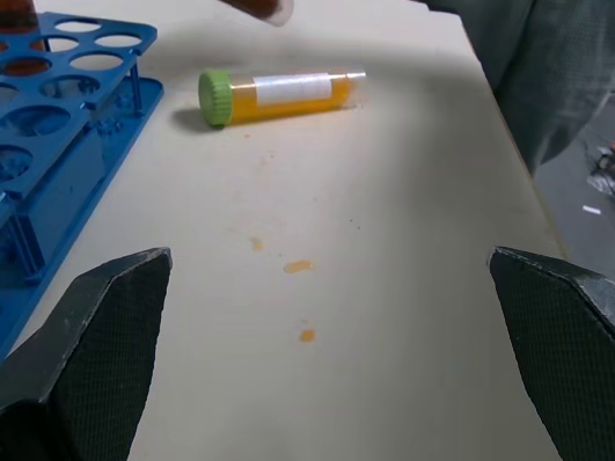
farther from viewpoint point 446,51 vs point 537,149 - point 537,149
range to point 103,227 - 0.210 metres
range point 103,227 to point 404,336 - 0.143 metres
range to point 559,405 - 0.077 metres
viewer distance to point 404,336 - 0.183 metres
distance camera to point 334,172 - 0.267 metres
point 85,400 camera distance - 0.061 metres
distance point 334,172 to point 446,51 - 0.285 metres
